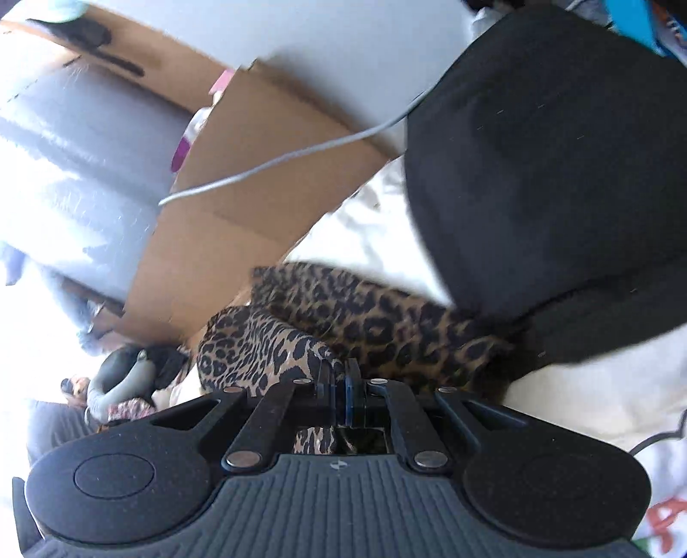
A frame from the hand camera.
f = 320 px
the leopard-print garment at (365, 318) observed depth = 263 mm
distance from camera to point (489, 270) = 171 mm
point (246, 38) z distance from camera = 246 mm
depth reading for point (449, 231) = 209 mm
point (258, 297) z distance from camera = 438 mm
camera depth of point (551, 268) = 131 mm
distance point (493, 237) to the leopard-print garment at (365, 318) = 127 mm
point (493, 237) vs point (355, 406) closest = point (355, 406)
